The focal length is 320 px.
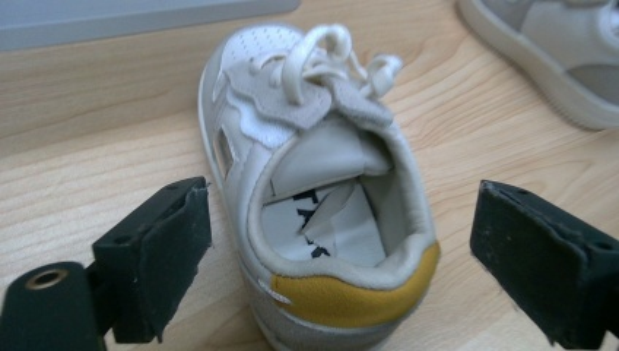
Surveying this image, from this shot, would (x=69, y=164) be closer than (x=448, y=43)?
Yes

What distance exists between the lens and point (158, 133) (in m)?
0.161

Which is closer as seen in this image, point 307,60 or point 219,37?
point 307,60

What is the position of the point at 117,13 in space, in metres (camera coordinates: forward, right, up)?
(0.185, -0.113, 0.095)

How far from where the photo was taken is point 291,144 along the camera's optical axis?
0.095m

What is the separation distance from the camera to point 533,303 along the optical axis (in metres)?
0.070

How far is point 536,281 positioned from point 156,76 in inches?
7.58

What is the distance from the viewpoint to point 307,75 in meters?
0.101

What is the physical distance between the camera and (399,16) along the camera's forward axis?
0.828ft

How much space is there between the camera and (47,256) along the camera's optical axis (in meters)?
0.126

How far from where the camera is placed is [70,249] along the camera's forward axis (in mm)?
128

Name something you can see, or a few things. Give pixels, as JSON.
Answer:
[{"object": "shoe", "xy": [314, 190]}]

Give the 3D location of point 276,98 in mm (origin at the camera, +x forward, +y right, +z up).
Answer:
(103, -11, 25)

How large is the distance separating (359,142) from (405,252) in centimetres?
4.3

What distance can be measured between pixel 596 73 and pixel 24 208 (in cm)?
32.3

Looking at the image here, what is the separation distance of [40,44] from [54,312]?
0.189 m

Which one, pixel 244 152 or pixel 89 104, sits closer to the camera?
pixel 244 152

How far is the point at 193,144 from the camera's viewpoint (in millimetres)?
162
